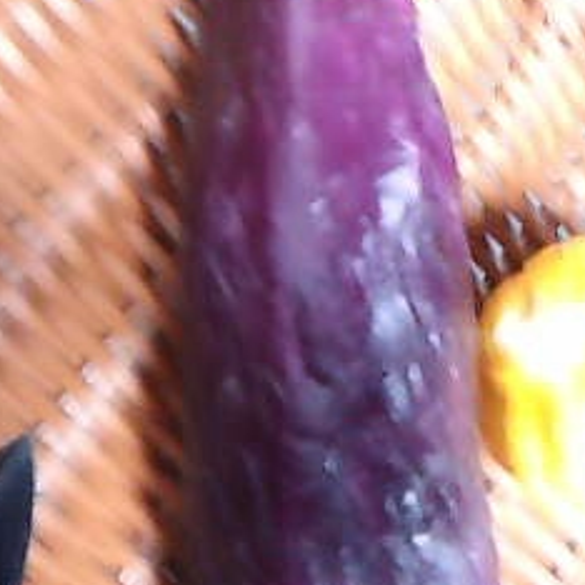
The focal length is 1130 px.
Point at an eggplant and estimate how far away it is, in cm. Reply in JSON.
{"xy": [341, 393], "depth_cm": 11.4}
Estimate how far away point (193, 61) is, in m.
0.14
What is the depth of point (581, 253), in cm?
14.1
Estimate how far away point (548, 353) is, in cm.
13.4
